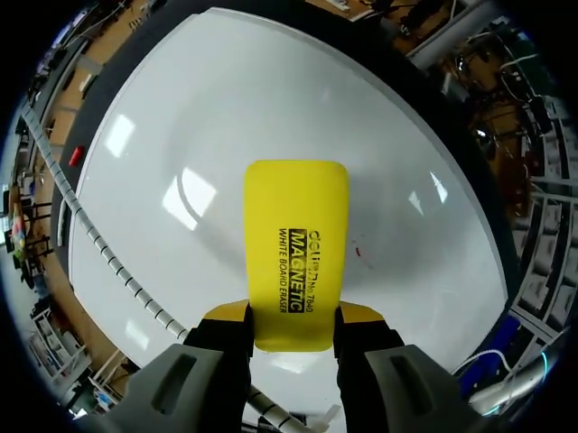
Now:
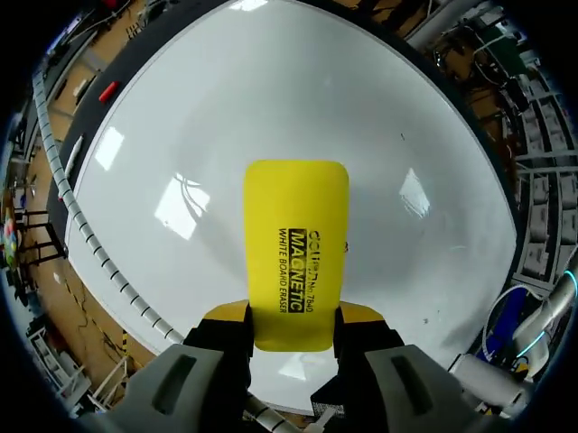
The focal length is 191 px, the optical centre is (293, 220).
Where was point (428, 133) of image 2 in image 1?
[403, 237]
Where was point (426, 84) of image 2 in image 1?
[429, 147]
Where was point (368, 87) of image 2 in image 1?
hidden
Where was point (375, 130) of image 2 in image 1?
hidden
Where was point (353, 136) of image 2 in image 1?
hidden
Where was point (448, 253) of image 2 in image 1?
hidden
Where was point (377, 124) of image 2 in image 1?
hidden
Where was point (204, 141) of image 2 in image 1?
[147, 251]
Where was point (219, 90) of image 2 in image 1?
[149, 194]
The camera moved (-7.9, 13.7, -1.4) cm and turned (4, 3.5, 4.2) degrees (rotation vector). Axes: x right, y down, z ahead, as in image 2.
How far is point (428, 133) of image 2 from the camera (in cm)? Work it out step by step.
Same point in image 1: (403, 237)
Lens distortion: too large to triangulate
Depth ≈ 18.8 cm
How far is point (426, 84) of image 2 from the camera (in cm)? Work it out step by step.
Same point in image 1: (429, 147)
Lens distortion: too large to triangulate
Depth ≈ 18.5 cm
